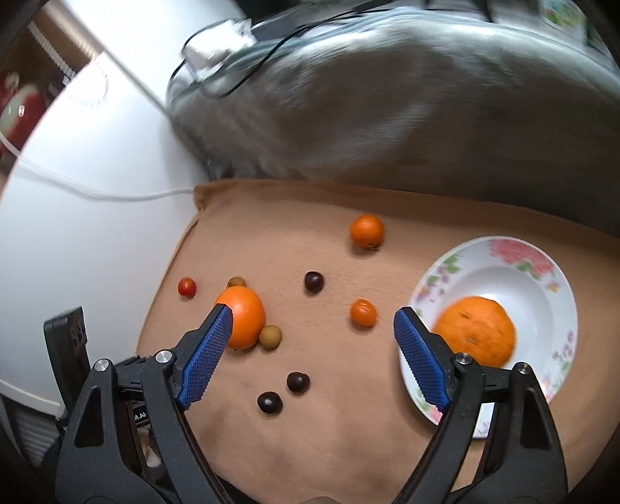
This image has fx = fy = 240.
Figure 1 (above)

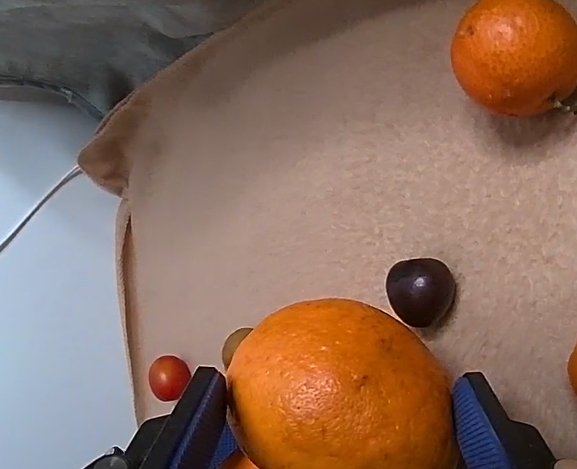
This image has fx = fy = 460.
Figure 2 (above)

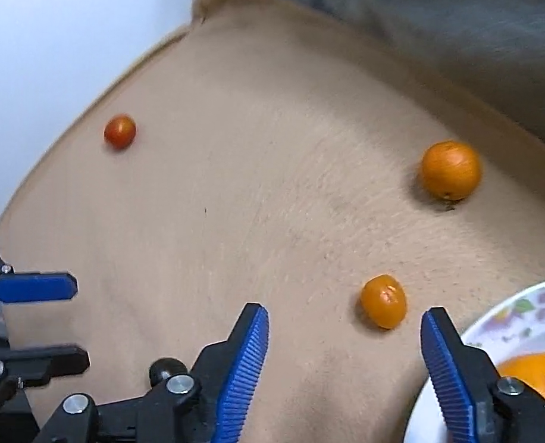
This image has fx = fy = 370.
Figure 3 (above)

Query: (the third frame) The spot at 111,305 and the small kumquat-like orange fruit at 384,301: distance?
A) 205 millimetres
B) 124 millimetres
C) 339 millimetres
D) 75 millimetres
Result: A) 205 millimetres
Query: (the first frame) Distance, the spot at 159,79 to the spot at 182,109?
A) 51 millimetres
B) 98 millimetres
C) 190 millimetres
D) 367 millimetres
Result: B) 98 millimetres
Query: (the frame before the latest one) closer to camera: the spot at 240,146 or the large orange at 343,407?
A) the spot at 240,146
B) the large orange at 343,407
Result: B) the large orange at 343,407
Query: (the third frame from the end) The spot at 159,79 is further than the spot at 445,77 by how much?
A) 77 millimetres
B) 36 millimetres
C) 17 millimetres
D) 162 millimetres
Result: D) 162 millimetres
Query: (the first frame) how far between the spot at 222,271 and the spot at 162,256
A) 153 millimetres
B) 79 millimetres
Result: A) 153 millimetres
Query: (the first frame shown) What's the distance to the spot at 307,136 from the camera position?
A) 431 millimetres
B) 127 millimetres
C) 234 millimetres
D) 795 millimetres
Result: C) 234 millimetres
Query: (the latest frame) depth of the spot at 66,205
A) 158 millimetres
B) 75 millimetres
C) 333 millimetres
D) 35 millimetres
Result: C) 333 millimetres
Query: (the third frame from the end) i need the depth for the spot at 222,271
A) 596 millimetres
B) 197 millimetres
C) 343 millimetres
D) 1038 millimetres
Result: C) 343 millimetres
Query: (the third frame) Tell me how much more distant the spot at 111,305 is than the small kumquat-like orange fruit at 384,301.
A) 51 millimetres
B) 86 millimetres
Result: B) 86 millimetres
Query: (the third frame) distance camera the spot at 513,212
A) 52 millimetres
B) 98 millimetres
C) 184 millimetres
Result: C) 184 millimetres
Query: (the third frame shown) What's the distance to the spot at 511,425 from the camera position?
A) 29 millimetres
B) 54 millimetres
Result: B) 54 millimetres
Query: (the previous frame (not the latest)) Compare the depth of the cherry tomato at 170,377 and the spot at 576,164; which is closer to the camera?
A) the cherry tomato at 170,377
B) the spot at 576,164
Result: B) the spot at 576,164
